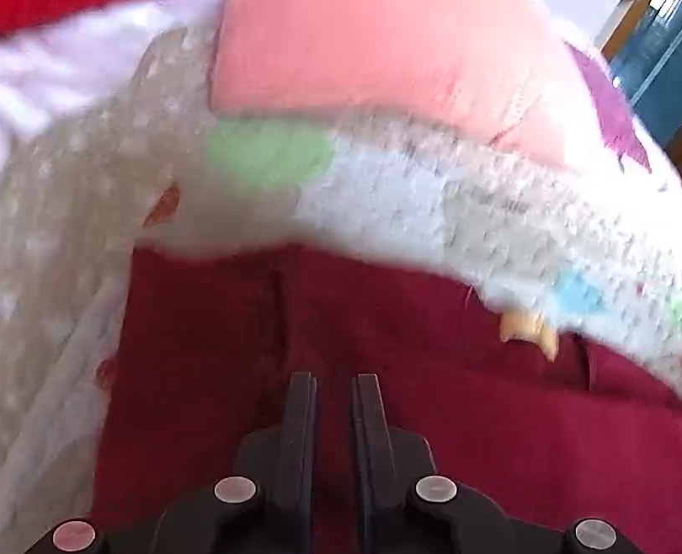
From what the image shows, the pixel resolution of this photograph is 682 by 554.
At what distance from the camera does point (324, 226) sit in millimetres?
312

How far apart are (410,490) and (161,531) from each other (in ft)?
0.13

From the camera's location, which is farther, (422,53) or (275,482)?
(422,53)

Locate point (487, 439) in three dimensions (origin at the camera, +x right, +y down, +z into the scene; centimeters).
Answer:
(7.1, 7.9, 23.7)

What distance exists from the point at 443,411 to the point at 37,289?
0.20 metres

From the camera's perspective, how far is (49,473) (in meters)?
0.17

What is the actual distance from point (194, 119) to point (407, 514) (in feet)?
1.02

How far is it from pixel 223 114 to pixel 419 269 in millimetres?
172

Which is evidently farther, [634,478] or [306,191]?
[306,191]

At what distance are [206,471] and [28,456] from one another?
73mm

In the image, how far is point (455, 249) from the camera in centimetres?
34.6

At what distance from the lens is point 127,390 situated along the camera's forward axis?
0.18 m

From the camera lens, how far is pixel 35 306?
0.669 feet

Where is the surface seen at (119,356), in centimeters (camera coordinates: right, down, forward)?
(-8.6, 3.1, 18.9)

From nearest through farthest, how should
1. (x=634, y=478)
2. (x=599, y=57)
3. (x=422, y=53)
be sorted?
1. (x=634, y=478)
2. (x=422, y=53)
3. (x=599, y=57)

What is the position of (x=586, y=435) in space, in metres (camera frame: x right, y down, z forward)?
(0.137, 0.088, 0.257)

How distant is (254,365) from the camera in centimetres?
21.0

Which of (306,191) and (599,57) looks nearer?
(306,191)

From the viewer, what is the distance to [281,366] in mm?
215

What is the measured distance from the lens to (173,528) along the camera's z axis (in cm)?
6.6

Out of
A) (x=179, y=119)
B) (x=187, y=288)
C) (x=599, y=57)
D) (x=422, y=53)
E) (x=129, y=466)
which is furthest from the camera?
(x=599, y=57)

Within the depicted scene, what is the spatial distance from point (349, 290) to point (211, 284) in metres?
0.07

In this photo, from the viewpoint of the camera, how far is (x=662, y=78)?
2.48m
